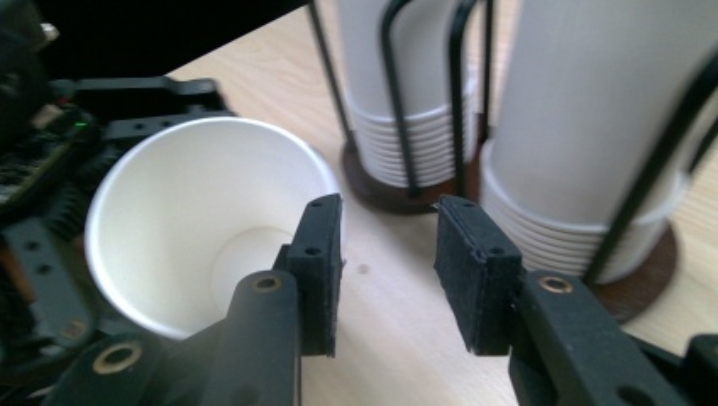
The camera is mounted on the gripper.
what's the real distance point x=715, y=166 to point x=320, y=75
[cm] About 31.2 cm
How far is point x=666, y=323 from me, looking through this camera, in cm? About 16.0 cm
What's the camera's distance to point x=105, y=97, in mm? About 147 mm
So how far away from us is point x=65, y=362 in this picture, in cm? About 10.4 cm
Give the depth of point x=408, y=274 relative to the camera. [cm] About 20.2 cm
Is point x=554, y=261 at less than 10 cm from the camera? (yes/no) No
